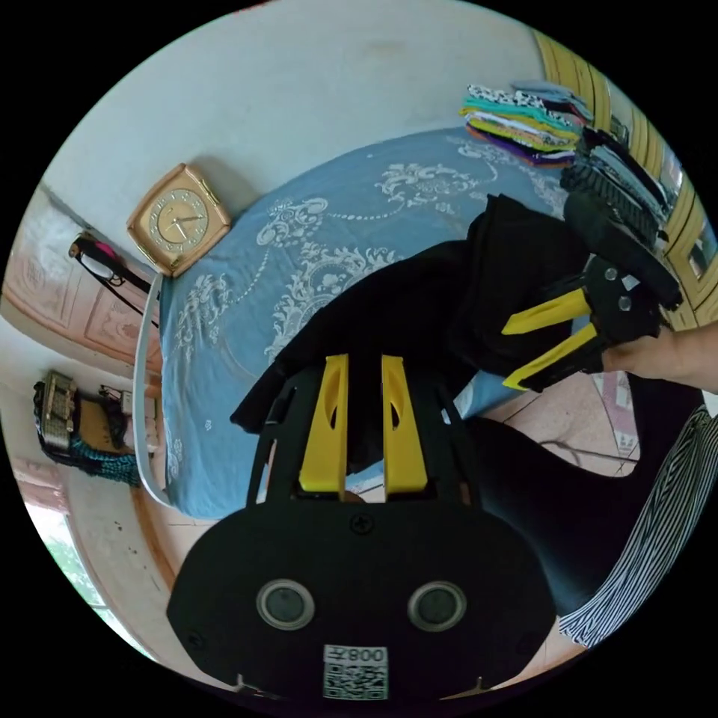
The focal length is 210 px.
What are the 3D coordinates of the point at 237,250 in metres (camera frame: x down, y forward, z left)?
(-0.370, 0.547, 0.404)

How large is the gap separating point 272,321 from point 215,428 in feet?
0.87

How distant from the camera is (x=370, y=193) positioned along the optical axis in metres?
0.47

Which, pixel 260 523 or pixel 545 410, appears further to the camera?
pixel 545 410

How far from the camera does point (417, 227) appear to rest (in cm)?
39.0

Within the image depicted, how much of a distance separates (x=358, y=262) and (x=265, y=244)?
1.072 ft

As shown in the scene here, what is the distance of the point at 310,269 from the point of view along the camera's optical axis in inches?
16.92

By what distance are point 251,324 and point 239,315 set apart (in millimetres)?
58

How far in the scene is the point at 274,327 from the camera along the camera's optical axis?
0.41m

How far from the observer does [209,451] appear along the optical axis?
369 millimetres

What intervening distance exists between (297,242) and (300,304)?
0.21 metres

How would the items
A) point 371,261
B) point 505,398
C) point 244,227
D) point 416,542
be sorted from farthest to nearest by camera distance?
point 244,227 → point 371,261 → point 505,398 → point 416,542

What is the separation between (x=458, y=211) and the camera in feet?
1.24

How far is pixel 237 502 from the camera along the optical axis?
32.2 cm

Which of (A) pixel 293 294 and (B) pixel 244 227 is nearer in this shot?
(A) pixel 293 294

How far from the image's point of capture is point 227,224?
0.58 meters

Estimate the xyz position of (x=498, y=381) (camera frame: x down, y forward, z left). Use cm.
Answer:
(2.3, 26.6, -19.6)

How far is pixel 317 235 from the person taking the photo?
1.513 feet

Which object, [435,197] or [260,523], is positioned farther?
[435,197]

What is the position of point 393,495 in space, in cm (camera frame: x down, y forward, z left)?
(4.3, 6.1, -1.0)

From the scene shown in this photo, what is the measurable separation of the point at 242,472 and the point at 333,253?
1.617ft

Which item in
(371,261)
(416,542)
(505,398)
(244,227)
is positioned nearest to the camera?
(416,542)

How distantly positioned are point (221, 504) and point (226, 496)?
0.03 m
